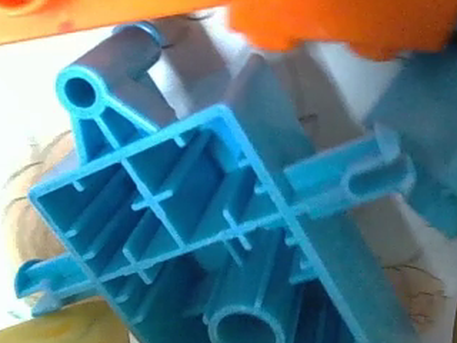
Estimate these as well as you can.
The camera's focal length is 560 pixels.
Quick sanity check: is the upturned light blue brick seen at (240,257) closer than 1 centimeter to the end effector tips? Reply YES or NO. NO
